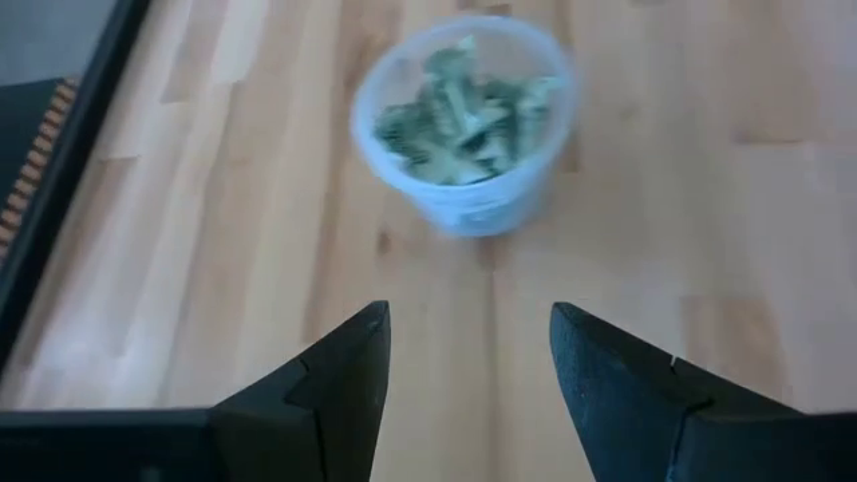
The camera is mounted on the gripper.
Give me the fingertip distance to the translucent round cup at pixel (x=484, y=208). [meters]
Roughly 0.106 m.
